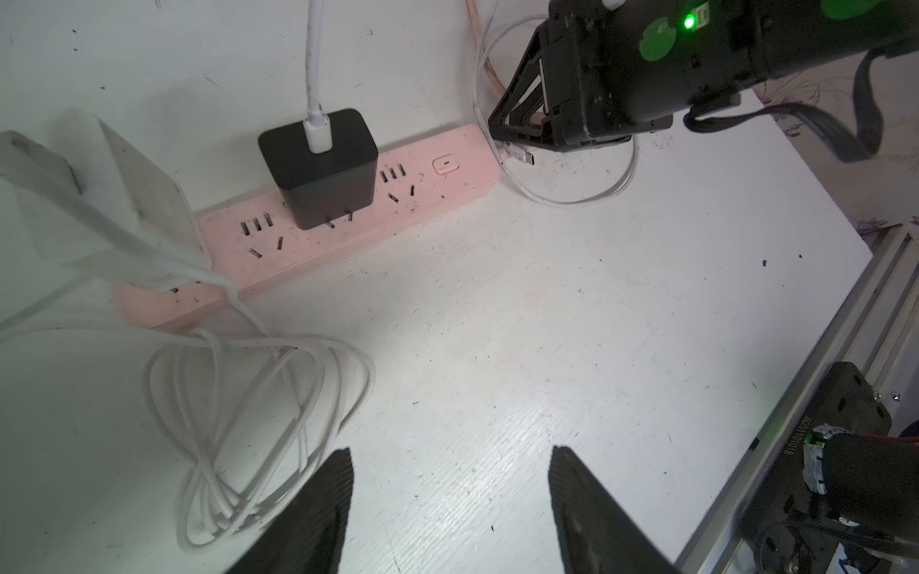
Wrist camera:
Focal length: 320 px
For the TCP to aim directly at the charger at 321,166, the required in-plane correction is six centimetres left and seven centimetres up.
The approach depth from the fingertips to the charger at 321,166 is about nine centimetres.
